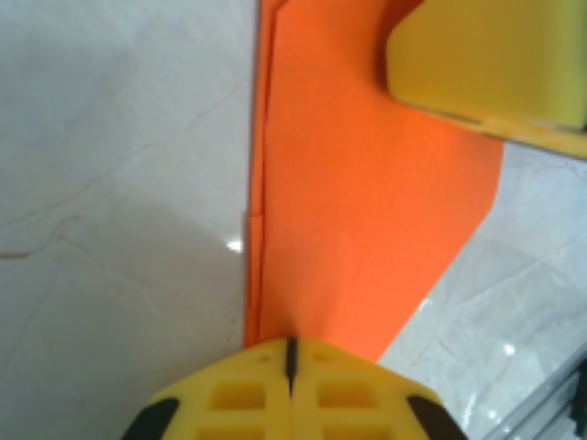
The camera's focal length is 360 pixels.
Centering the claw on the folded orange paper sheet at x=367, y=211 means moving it 20 millimeters right and 33 millimeters up.
